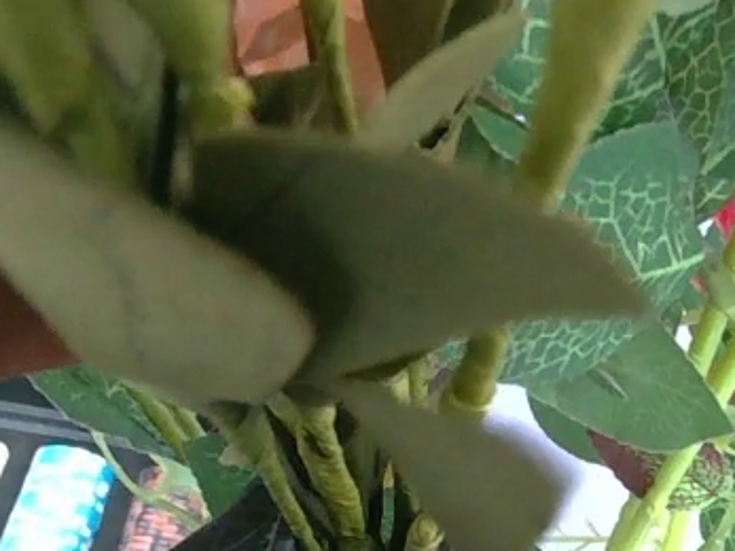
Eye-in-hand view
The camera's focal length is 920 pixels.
### Which is the closer of the two, pixel (212, 109) or pixel (320, 535)?
Pixel (212, 109).

### Which is the closer of the two, pixel (41, 501) or pixel (240, 282)?
Pixel (240, 282).

### Which is the closer of the two, pixel (30, 388) or pixel (223, 249)?
Pixel (223, 249).

### Could you estimate how far pixel (325, 1) is from the camera? A rough figure will do.
Approx. 0.07 m.

